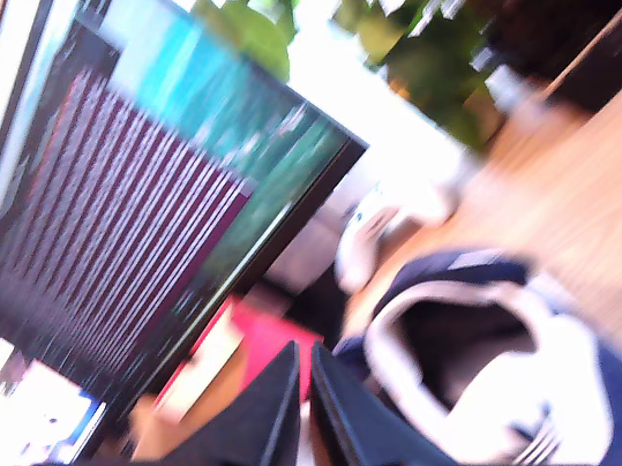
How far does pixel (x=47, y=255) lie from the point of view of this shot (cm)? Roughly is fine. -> 57 centimetres.
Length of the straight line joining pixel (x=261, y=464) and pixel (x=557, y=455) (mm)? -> 140 millimetres.
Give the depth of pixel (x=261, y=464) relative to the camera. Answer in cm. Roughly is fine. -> 8 centimetres.
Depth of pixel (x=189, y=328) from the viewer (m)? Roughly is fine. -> 0.60 metres.
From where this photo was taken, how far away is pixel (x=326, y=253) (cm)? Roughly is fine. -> 67 centimetres.
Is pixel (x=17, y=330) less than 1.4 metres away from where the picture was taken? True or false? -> True.
